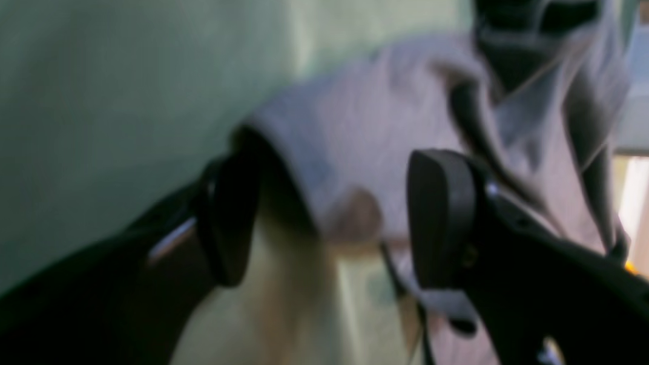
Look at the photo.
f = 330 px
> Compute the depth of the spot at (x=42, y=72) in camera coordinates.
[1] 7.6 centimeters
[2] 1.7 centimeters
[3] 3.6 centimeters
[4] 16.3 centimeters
1
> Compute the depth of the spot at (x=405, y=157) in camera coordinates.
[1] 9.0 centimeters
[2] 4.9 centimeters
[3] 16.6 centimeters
3
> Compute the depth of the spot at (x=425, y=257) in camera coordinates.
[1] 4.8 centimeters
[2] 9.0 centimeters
2
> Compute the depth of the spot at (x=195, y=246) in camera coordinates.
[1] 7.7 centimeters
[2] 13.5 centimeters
1
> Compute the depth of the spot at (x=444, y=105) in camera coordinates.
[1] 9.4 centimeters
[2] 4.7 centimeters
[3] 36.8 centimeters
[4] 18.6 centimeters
4
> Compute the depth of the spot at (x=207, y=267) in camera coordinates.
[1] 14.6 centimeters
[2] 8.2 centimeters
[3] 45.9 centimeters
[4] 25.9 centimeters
2
